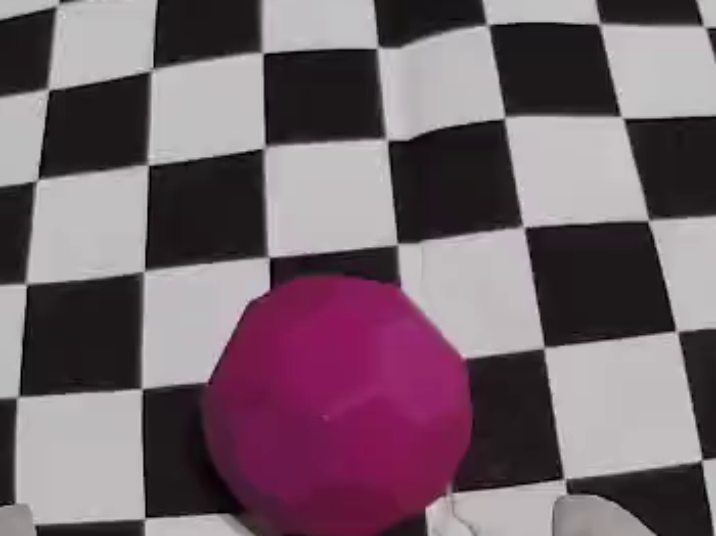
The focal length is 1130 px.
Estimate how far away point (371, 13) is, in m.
0.19
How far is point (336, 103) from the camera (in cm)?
18.4
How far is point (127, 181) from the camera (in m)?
0.18
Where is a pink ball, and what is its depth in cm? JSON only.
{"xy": [338, 404], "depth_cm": 12.7}
